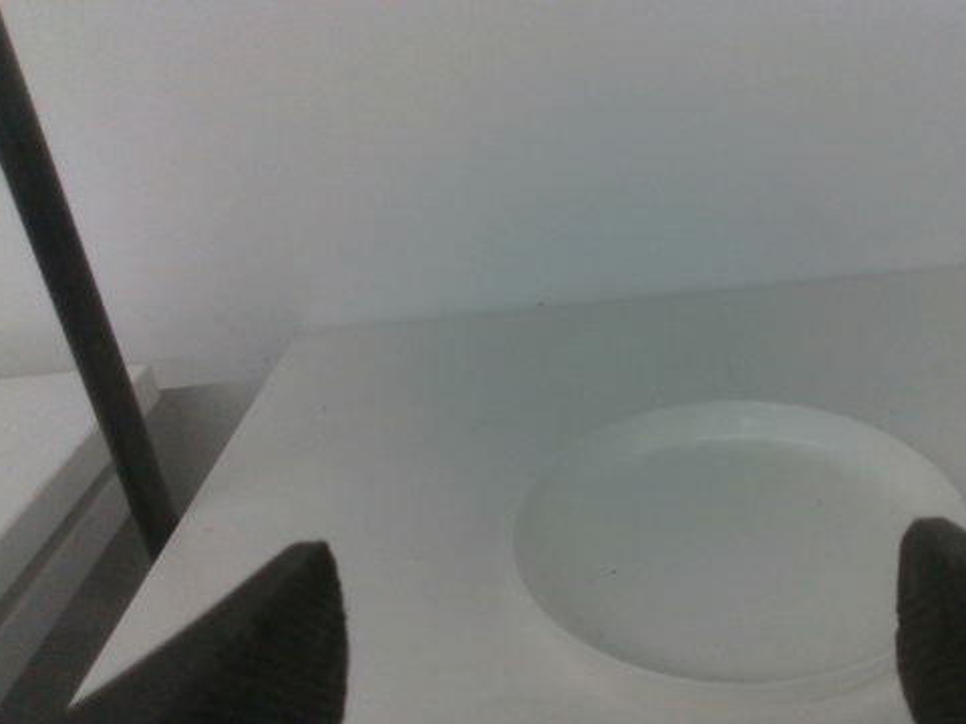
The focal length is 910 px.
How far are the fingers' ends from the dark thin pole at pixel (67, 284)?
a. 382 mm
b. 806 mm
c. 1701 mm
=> a.
